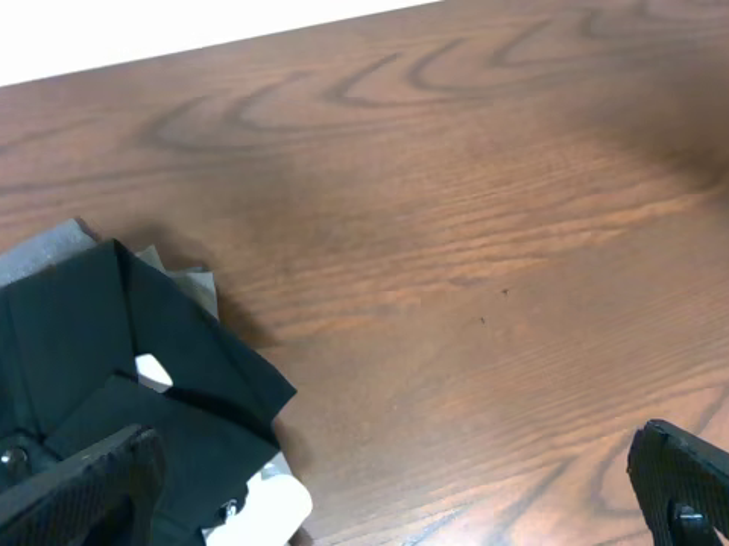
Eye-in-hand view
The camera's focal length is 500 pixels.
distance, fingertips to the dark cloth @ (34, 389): 10.9 in.
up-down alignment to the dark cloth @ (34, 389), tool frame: Down 4.3 in.
